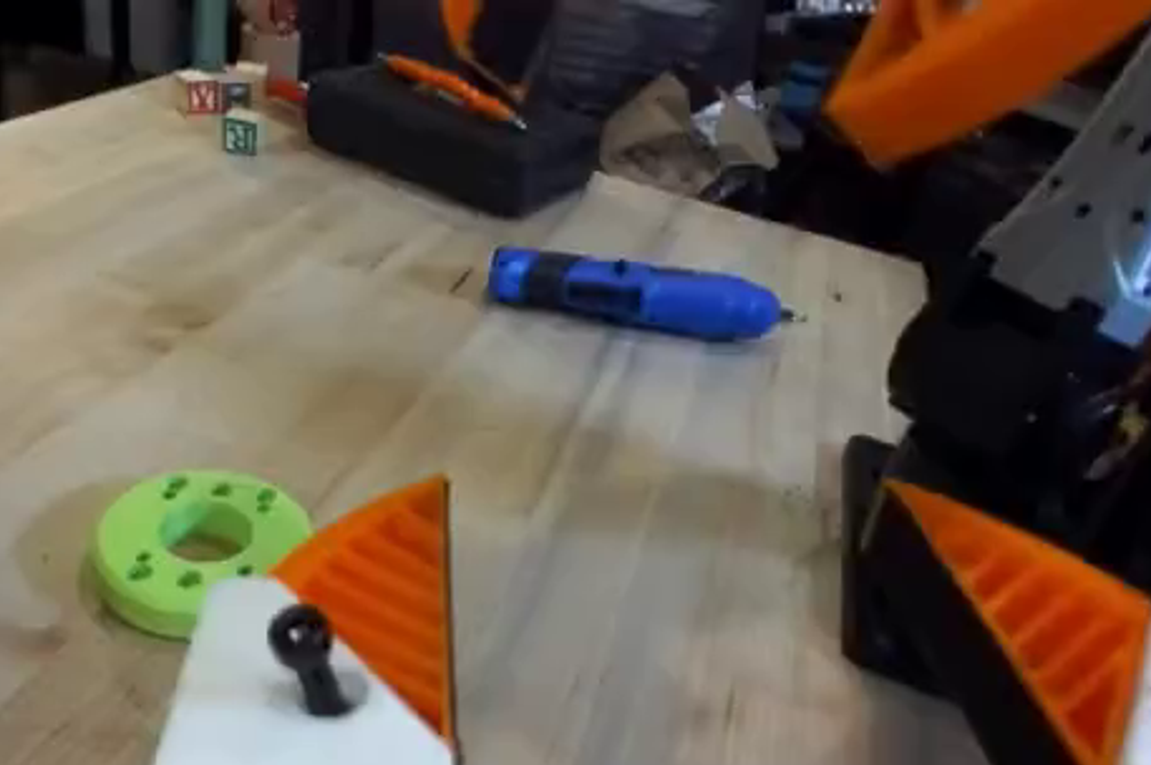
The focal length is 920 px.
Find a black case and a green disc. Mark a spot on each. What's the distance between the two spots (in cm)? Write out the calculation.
Black case: pixel (499, 167), depth: about 77.2 cm
Green disc: pixel (197, 529), depth: about 40.8 cm
Gap across the image: about 31.8 cm
Depth gap = 77.2 - 40.8 = 36.4 cm
Straight-line distance = sqrt(gap across the image^2 + depth gap^2) = sqrt(31.8^2 + 36.4^2) = 48.3 cm
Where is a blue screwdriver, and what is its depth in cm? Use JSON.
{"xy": [714, 305], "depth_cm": 64.0}
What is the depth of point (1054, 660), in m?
0.122
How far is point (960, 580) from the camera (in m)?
0.140
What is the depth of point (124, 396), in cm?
48.9
